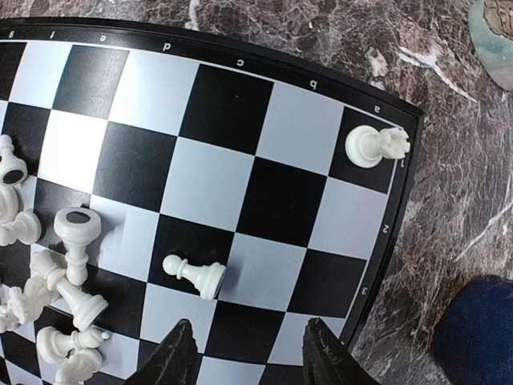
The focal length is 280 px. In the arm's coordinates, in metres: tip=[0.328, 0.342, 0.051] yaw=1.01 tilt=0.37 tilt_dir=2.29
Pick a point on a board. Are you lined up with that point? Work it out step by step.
Board: pixel (200, 140)
Going straight down, the gripper lands at: (245, 306)
Error right in the image ≈ -0.016 m
Error up in the image ≈ 0.071 m
Image right, in the arm's axes = (cos(yaw), sin(yaw)) = (cos(1.01), sin(1.01)) = (0.532, 0.847)
Image up, in the arm's axes = (-sin(yaw), cos(yaw)) = (-0.847, 0.532)
Move = error right × image right + error up × image up = -0.016 × (0.532, 0.847) + 0.071 × (-0.847, 0.532) = (-0.069, 0.024) m
Target = tip + move = (0.328, 0.342) + (-0.069, 0.024) = (0.259, 0.366) m
Length of the move = √((-0.069)² + 0.024²) = 0.073 m
Lined up (within 0.02 m)? 0.073 ≥ 0.02, so no
